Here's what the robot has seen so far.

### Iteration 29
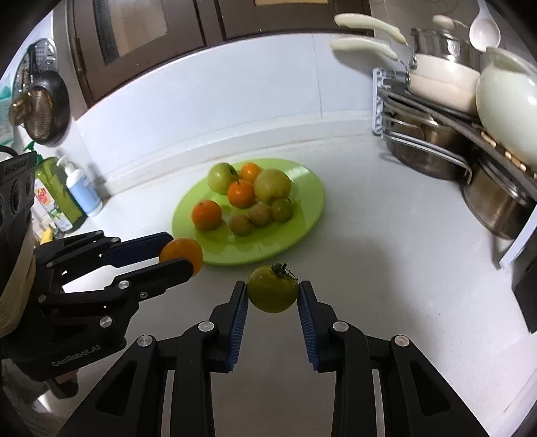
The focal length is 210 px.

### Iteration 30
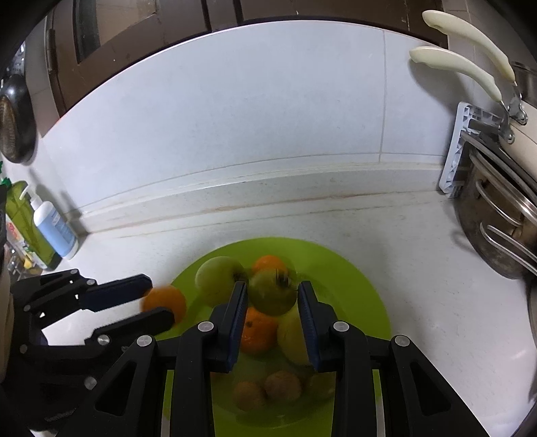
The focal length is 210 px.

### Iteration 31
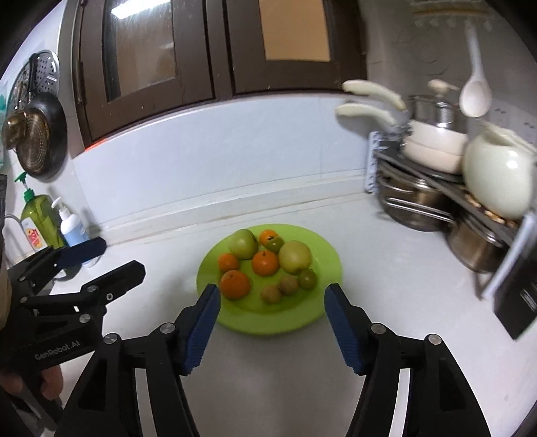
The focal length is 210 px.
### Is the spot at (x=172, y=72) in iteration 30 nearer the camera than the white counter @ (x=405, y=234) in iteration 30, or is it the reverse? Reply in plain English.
Looking at the spot at (x=172, y=72) in iteration 30 and the white counter @ (x=405, y=234) in iteration 30, what sits nearer the lens is the spot at (x=172, y=72) in iteration 30.

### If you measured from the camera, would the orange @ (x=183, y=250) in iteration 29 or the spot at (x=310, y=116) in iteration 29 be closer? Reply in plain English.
Measured from the camera, the closer of the orange @ (x=183, y=250) in iteration 29 and the spot at (x=310, y=116) in iteration 29 is the orange @ (x=183, y=250) in iteration 29.

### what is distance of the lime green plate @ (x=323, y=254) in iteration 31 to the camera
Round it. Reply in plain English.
The lime green plate @ (x=323, y=254) in iteration 31 sits 0.32 meters from the camera.

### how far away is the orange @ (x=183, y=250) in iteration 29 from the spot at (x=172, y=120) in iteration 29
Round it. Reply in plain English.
The distance separating the spot at (x=172, y=120) in iteration 29 and the orange @ (x=183, y=250) in iteration 29 is roughly 0.38 meters.

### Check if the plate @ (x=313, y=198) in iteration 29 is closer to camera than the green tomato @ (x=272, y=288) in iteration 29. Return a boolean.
False

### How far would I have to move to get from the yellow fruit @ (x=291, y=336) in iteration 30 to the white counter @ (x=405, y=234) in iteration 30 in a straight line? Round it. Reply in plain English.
Measured point to point, the yellow fruit @ (x=291, y=336) in iteration 30 and the white counter @ (x=405, y=234) in iteration 30 are 0.20 meters apart.

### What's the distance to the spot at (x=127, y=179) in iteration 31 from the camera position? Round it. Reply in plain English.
The distance between the lens and the spot at (x=127, y=179) in iteration 31 is 0.39 meters.

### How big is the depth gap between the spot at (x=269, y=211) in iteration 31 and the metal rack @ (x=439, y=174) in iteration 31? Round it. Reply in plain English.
The spot at (x=269, y=211) in iteration 31 sits deeper in the scene than the metal rack @ (x=439, y=174) in iteration 31, by 0.19 meters.

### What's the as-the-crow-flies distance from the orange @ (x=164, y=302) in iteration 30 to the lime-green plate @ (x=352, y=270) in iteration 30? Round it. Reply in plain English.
The direct distance between the orange @ (x=164, y=302) in iteration 30 and the lime-green plate @ (x=352, y=270) in iteration 30 works out to 0.16 meters.

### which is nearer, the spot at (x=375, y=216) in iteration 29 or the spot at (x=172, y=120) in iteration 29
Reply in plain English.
Of the two, the spot at (x=375, y=216) in iteration 29 and the spot at (x=172, y=120) in iteration 29, the one nearest the camera is the spot at (x=375, y=216) in iteration 29.

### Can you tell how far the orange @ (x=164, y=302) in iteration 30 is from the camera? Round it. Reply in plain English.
From the lens, the orange @ (x=164, y=302) in iteration 30 is about 0.12 meters away.

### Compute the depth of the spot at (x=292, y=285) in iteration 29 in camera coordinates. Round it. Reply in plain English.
The scene depth at the spot at (x=292, y=285) in iteration 29 is 0.11 meters.

